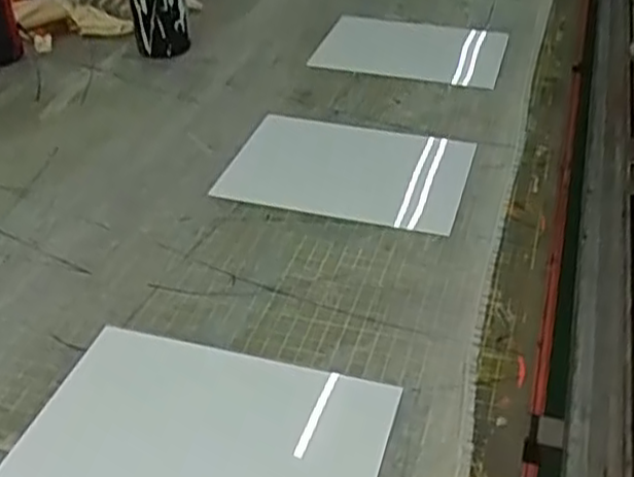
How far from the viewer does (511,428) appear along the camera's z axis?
78.0 centimetres

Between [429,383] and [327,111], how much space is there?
1.831 feet

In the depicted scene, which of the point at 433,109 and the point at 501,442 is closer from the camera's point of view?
the point at 501,442

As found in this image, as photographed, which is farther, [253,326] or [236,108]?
[236,108]

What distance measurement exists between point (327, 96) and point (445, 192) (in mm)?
251

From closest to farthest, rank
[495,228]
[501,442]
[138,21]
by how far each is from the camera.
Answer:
[501,442]
[495,228]
[138,21]

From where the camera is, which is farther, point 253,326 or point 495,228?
point 495,228

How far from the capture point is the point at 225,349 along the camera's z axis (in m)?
0.864

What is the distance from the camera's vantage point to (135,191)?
106.3 centimetres

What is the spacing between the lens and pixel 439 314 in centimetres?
89.0

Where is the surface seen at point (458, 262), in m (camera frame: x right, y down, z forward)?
(0.178, 0.030, 0.961)

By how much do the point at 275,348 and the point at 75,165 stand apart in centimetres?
45.7

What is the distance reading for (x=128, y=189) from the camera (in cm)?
106.4

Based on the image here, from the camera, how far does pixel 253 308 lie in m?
0.910

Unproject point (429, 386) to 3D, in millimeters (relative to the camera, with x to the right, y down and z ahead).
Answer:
(120, 158, 815)

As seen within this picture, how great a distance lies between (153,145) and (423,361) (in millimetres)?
532

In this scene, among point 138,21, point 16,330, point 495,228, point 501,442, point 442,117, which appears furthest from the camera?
point 138,21

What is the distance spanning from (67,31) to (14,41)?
0.142 metres

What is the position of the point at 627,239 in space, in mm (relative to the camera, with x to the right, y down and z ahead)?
(388, 1, 948)

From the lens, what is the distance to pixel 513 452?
0.762 meters

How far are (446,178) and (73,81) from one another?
0.648 meters

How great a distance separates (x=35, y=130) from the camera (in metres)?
1.224

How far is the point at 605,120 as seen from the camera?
988mm
